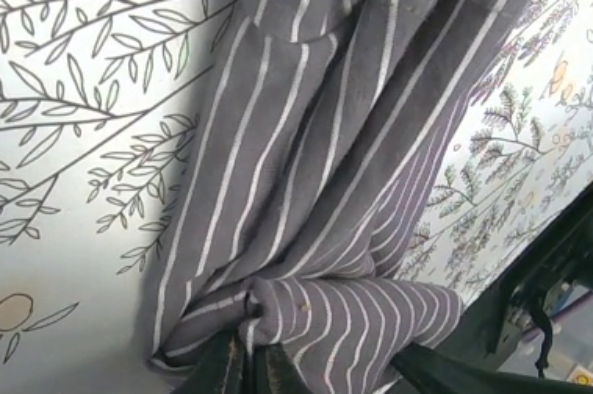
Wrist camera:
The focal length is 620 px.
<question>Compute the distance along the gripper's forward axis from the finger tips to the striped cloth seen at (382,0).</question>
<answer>about 2.1 centimeters</answer>
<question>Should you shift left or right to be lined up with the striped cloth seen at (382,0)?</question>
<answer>right</answer>
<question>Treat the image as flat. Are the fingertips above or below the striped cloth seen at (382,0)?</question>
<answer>below</answer>
